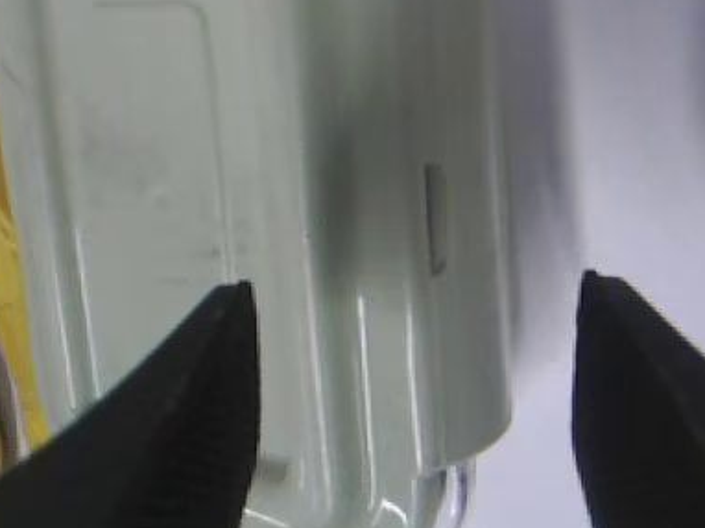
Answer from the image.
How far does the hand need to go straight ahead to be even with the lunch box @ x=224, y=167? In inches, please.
1.7 inches
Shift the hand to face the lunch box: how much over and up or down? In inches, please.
Left 1.3 inches; up 0.2 inches
